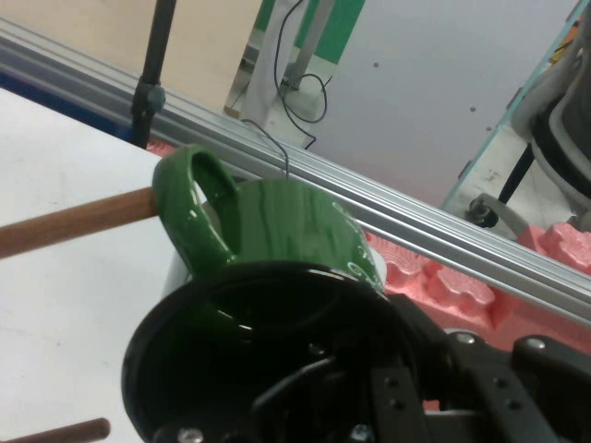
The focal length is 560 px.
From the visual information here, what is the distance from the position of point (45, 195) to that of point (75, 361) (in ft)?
0.629

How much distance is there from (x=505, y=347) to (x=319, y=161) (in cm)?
52.1

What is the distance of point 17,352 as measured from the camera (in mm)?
428

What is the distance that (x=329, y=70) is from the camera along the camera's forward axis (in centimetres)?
233.1

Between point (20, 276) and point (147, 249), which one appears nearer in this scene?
point (20, 276)

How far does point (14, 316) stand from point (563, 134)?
1296 millimetres

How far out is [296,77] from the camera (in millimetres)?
2062

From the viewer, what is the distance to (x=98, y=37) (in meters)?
0.833

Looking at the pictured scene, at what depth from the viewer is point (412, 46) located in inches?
35.09

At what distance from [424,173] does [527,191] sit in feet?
4.394

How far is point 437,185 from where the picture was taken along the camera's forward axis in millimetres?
1021

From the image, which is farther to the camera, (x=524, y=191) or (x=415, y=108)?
(x=524, y=191)

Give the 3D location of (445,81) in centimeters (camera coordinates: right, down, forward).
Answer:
(24.3, -22.7, 91.4)

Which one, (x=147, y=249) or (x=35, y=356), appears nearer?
(x=35, y=356)

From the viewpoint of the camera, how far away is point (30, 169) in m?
0.571

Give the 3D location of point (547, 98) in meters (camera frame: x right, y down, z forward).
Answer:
(0.652, -0.320, 1.466)

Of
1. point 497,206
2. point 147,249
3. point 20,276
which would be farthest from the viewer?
point 497,206

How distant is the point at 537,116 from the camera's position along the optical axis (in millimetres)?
1469

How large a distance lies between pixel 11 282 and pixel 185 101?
44.5cm

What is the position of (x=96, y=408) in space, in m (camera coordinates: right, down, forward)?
(-0.148, 0.140, 0.418)

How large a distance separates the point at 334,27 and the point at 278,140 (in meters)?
1.634

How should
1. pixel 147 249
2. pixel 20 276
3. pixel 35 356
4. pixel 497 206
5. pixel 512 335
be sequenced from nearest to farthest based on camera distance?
1. pixel 35 356
2. pixel 20 276
3. pixel 147 249
4. pixel 512 335
5. pixel 497 206

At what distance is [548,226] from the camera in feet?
6.670
